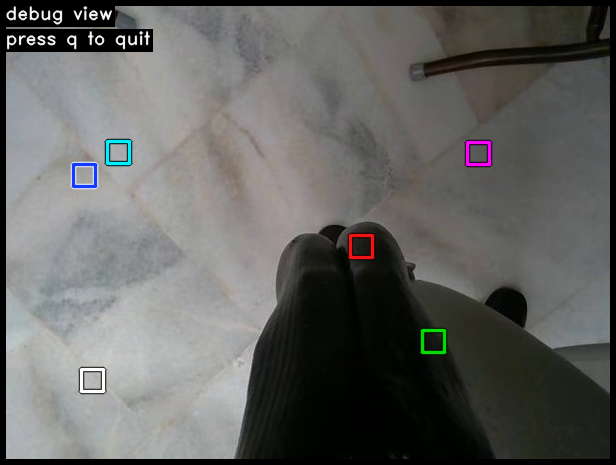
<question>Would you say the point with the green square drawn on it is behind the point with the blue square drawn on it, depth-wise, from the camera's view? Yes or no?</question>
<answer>no</answer>
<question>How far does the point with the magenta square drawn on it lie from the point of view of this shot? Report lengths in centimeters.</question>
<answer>62.7 cm</answer>
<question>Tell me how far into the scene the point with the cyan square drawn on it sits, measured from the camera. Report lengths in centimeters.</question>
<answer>62.8 cm</answer>
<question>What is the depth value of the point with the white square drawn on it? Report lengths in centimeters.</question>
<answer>64.8 cm</answer>
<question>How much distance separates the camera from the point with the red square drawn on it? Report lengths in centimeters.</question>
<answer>8.2 cm</answer>
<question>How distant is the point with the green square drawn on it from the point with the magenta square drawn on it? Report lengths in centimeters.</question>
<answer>63.4 cm</answer>
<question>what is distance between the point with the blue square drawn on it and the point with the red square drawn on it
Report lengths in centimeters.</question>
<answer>67.6 cm</answer>
